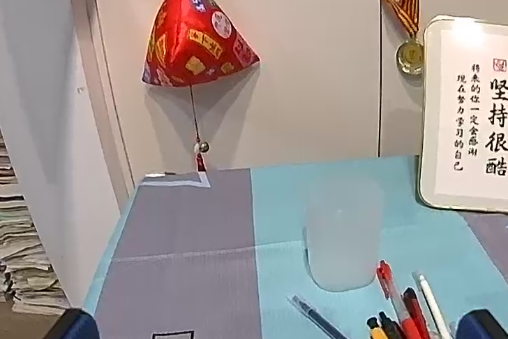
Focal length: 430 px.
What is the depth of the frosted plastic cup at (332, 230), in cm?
39.7
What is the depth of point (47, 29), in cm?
64.5
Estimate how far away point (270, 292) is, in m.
0.41
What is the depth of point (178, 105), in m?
0.80
